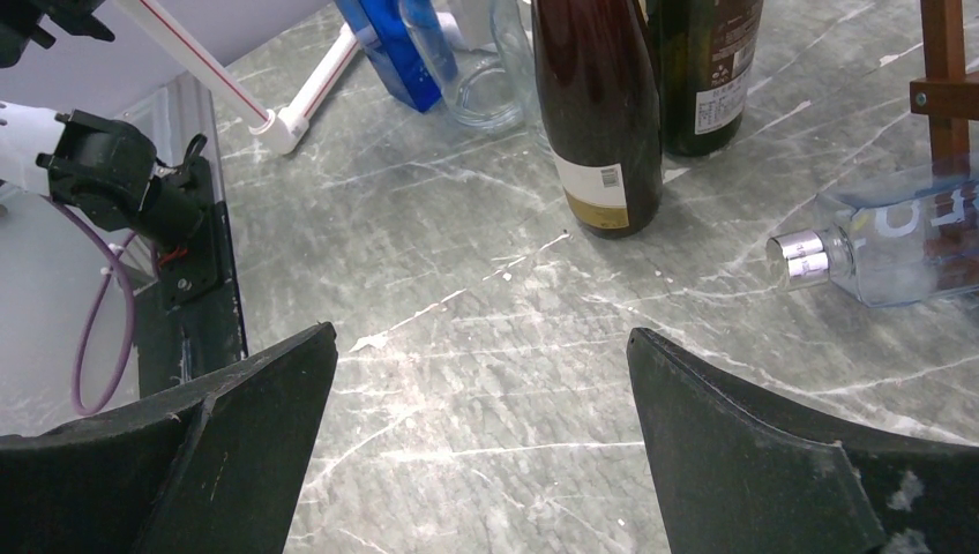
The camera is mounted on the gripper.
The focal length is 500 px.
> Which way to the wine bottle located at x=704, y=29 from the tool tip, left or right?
right
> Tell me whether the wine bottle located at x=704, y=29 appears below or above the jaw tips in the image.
above
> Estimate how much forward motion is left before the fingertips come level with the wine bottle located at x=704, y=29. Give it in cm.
23.0 cm
